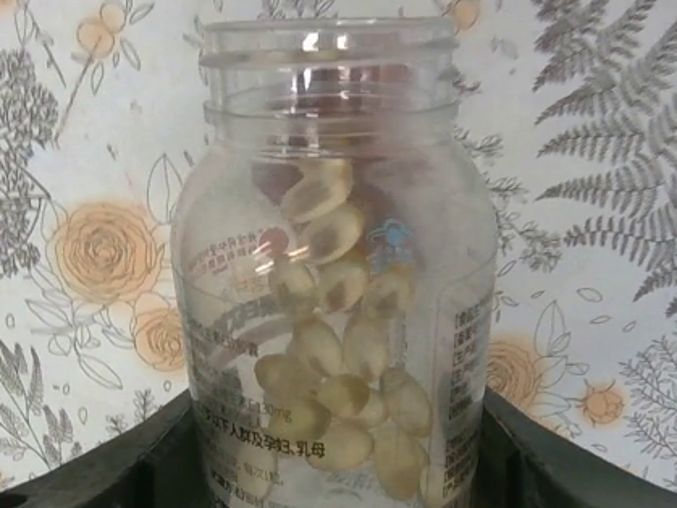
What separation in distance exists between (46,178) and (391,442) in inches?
7.72

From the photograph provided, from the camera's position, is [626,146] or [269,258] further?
[626,146]

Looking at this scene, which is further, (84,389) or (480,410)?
(84,389)

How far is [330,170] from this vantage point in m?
0.080

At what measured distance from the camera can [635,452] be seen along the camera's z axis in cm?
29.6

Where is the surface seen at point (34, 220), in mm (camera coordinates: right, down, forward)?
(-115, -12, 240)

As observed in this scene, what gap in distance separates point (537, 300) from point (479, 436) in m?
0.175

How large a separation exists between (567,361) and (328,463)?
0.220m

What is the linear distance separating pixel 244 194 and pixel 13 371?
0.213m

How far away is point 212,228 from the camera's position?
8.4cm

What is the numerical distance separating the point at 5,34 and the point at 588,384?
0.275m

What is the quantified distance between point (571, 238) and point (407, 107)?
0.680 feet

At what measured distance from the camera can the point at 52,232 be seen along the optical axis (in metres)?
0.242

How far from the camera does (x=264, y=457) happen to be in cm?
9.0

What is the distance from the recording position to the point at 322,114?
0.080m

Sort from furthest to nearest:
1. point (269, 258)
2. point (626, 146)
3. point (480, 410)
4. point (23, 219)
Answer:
point (626, 146) > point (23, 219) > point (480, 410) > point (269, 258)

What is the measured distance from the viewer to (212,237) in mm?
84

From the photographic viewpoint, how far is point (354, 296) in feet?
0.264

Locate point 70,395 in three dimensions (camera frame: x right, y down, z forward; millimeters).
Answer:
(-110, 58, 255)

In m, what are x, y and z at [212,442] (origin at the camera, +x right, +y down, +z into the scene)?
(-0.020, 0.030, 0.099)

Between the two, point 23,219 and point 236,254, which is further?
point 23,219

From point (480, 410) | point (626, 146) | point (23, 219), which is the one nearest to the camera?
point (480, 410)

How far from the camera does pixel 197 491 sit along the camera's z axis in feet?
0.361
